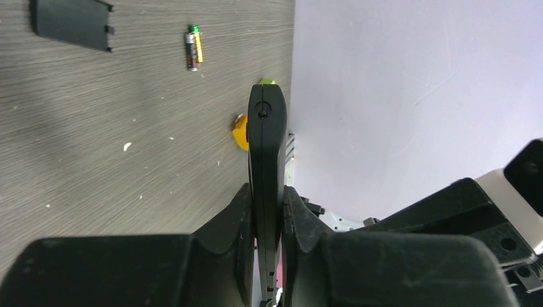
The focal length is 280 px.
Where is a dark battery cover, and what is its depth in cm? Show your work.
Position in the image: (68, 20)
Edges: (32, 25), (108, 25)
Size in the image = 108 − 32 = 76 px
Physical size ≈ 5.5 cm
Distance = focal length × physical size ÷ size in the image = 280 × 5.5 ÷ 76 = 20.3 cm
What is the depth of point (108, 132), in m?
0.254
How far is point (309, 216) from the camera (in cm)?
9.5
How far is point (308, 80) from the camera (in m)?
0.730
